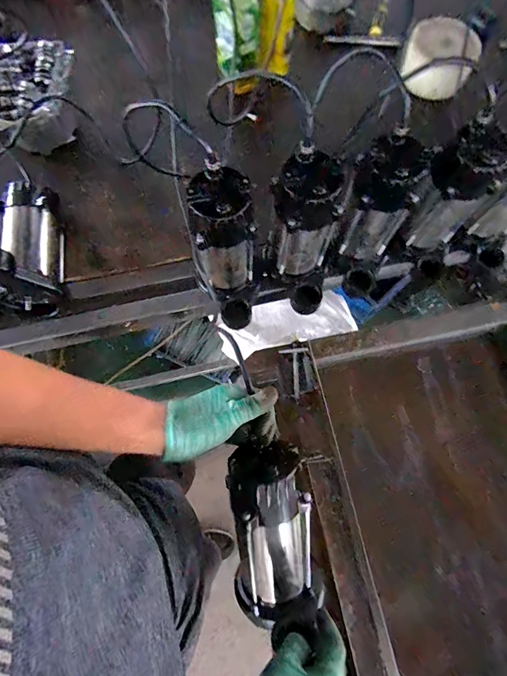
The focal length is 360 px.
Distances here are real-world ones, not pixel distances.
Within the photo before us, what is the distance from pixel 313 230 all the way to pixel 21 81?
2.099ft

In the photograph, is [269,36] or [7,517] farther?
[269,36]

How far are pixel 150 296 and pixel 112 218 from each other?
0.633ft

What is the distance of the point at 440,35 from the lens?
0.79 meters

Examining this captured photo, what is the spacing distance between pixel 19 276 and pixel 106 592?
1.532ft

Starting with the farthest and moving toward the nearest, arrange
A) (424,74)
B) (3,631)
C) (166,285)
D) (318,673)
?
1. (424,74)
2. (166,285)
3. (318,673)
4. (3,631)

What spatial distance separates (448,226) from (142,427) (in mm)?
592

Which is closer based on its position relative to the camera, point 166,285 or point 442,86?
point 166,285

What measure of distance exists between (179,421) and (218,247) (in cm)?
27.0

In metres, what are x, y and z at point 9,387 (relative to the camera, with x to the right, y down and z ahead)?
(-0.240, 0.049, 0.356)

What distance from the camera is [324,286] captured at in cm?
72.1

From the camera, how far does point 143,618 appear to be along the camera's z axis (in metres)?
0.32

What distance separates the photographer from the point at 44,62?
72.6cm

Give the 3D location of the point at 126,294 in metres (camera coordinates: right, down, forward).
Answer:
(-0.239, -0.079, 0.690)

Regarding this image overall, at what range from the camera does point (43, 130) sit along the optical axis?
73.1 cm

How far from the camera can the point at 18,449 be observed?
0.36 meters

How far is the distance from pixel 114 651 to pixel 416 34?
1.15 metres

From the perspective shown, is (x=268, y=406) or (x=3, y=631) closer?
(x=3, y=631)

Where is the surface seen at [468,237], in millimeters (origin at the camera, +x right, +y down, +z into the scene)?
(417, -192, 705)

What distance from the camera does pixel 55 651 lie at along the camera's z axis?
8.85 inches

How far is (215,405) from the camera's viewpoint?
38.4 centimetres

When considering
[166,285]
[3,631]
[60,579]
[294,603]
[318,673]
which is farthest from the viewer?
[166,285]

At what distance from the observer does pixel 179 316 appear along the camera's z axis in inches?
27.36
